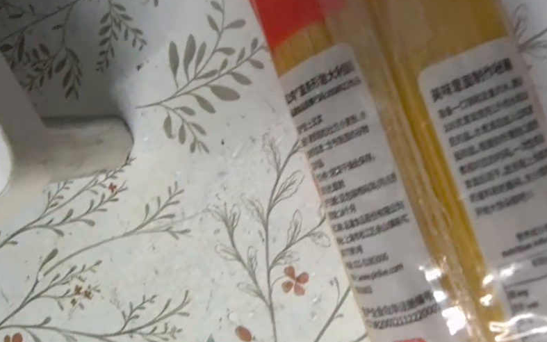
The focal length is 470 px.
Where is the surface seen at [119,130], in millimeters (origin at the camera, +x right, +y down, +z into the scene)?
(-64, -18, 224)

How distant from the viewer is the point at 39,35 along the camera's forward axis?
0.244 metres

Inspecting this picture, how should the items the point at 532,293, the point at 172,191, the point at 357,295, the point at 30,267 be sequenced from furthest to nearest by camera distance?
the point at 30,267
the point at 172,191
the point at 357,295
the point at 532,293

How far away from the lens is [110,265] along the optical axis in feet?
0.791

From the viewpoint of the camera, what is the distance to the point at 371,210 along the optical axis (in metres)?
0.157

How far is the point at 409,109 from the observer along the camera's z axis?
146mm

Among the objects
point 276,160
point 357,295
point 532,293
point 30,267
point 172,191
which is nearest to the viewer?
point 532,293

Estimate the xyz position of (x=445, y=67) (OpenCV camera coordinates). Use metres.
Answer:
(0.055, -0.031, 0.140)

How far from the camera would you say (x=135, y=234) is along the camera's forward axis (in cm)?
23.4

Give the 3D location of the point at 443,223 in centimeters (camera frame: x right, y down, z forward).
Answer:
(5.6, 1.6, 14.7)

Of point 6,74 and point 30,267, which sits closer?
point 6,74

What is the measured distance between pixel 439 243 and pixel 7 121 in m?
0.142

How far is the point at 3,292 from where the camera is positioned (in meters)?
0.271

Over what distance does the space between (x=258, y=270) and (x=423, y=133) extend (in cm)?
9.6

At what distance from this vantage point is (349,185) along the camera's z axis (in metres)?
0.160

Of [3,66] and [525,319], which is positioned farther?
[3,66]

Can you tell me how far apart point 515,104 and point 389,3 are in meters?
0.051

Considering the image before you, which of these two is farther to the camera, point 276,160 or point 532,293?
point 276,160

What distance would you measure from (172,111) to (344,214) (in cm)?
9.5

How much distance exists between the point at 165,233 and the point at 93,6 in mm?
101

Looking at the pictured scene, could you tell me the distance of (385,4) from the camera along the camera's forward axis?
0.473 ft

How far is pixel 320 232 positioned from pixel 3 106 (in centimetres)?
11.5

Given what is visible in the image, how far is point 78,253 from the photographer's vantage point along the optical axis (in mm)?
248
